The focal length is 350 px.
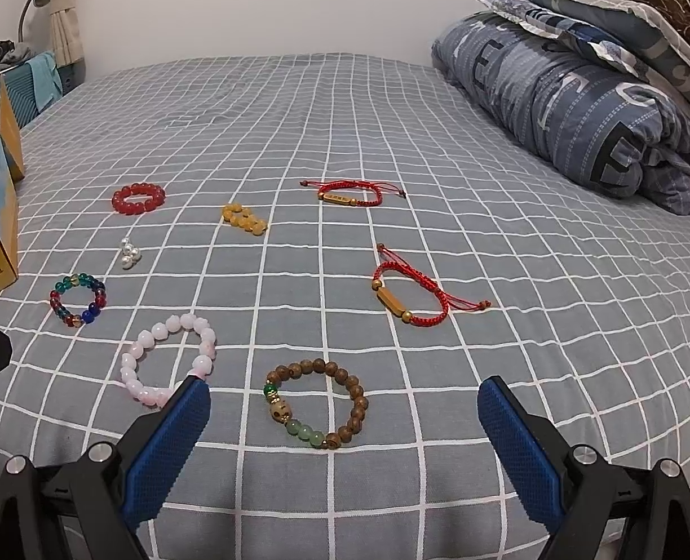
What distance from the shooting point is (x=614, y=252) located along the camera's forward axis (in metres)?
0.341

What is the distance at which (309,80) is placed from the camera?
0.884m

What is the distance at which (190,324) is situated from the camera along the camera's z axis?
8.82 inches

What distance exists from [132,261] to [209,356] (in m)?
0.144

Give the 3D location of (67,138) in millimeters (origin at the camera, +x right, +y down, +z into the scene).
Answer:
(-683, -351, 597)

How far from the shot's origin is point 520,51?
0.610 meters

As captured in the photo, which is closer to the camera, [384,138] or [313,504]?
[313,504]

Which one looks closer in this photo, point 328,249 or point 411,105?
point 328,249

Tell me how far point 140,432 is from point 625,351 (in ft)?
1.109

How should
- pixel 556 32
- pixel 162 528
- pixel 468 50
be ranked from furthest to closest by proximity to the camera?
pixel 468 50
pixel 556 32
pixel 162 528

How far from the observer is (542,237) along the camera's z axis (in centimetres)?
35.2

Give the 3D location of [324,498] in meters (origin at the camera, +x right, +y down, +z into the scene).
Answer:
(-0.010, 0.111, 0.151)

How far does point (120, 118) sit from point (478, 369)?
0.931 m

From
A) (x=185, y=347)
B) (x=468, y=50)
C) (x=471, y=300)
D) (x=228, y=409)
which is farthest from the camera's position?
(x=468, y=50)

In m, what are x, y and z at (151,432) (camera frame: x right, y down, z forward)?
(-0.050, 0.039, 0.074)

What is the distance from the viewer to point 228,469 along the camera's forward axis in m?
0.156

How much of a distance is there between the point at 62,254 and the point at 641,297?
0.626 metres

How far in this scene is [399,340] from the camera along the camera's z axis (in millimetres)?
238

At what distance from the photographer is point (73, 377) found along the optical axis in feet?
0.586

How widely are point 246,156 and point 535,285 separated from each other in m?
0.416

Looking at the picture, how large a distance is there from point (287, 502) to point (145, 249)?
0.840 ft

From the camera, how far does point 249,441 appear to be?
169 mm

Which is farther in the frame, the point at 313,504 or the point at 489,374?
the point at 489,374
